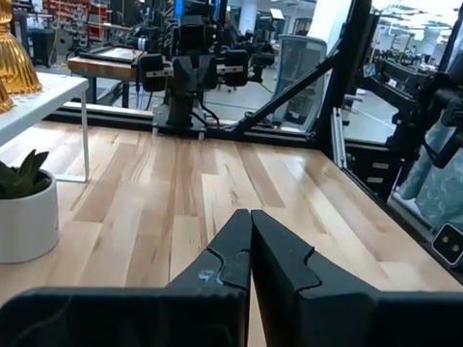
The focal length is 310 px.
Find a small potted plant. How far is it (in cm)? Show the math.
Pixel: (13, 193)
Opposite edges: (9, 167), (21, 262)
Size in the image = √((21 - 9)² + (262 - 167)²) = 96 px
Physical size ≈ 9.7 cm
Depth = focal length × physical size / size in the image = 310 × 9.7 / 96 = 31.3 cm
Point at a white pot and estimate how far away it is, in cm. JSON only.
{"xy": [17, 222], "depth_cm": 30.4}
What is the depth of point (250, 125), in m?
0.816
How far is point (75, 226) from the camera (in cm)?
38.5
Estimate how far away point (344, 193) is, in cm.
61.5
